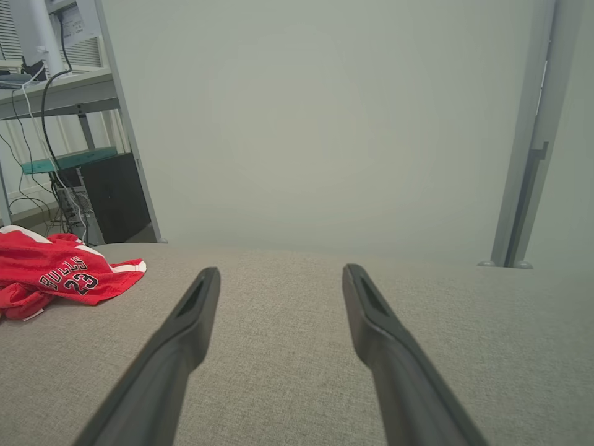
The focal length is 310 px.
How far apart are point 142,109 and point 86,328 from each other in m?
0.70

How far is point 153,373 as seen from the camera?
0.203 ft

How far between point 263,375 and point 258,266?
0.720ft

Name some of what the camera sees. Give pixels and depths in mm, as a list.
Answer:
- black computer tower (116, 197): 1636 mm
- desk (71, 95): 960 mm

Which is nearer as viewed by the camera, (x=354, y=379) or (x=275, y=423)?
(x=275, y=423)

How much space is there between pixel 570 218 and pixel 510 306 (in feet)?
1.48

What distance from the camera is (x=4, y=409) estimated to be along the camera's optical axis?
9.53 inches

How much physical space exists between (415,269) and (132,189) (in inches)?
70.14

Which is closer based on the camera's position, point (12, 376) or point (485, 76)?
point (12, 376)

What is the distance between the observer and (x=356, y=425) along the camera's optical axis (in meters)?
0.21

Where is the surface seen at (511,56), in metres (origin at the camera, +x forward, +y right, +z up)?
(0.585, 0.384, 0.299)

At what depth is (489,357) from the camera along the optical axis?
0.880ft

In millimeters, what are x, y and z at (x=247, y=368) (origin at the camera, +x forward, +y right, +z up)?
(267, -45, -133)

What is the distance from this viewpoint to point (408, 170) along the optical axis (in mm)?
701

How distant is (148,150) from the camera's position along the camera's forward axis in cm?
88.6

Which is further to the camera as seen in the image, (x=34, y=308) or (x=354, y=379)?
(x=34, y=308)

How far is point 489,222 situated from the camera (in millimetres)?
690

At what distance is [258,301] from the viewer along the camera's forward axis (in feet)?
1.20
